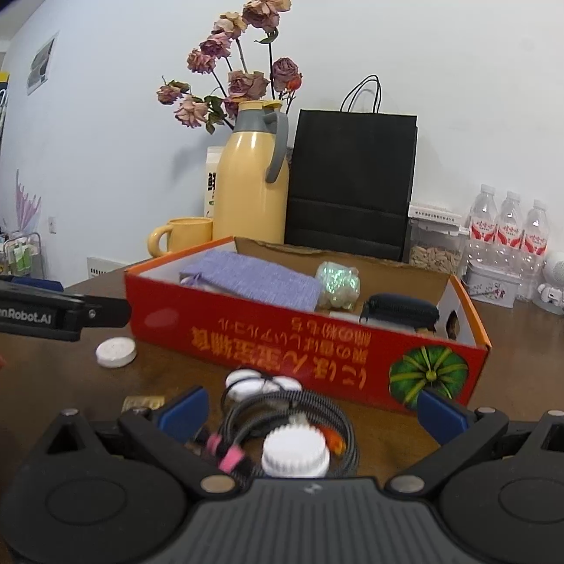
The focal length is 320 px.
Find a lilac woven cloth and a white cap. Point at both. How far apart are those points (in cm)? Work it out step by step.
Lilac woven cloth: at (247, 277), depth ≈ 32.9 cm
White cap: at (295, 451), depth ≈ 16.9 cm
Difference in the image plane ≈ 12.9 cm
Depth difference = 32.9 − 16.9 = 16.0 cm
Distance = √(difference in the image plane² + depth difference²) = √(12.9² + 16.0²) = 20.6 cm
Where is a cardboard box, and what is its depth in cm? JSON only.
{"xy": [340, 357], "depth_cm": 23.8}
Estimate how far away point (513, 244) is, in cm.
57.4
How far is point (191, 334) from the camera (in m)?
0.27
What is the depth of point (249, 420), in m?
0.22
